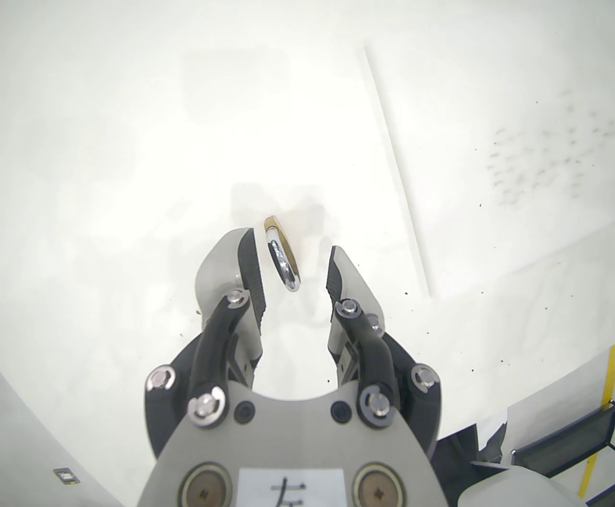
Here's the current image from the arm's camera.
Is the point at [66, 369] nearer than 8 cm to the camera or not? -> no
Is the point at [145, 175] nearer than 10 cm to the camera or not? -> no
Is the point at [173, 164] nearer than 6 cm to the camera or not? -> no
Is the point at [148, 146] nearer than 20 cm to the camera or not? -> yes
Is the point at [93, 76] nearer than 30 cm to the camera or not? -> yes
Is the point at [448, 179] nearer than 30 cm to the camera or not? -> yes
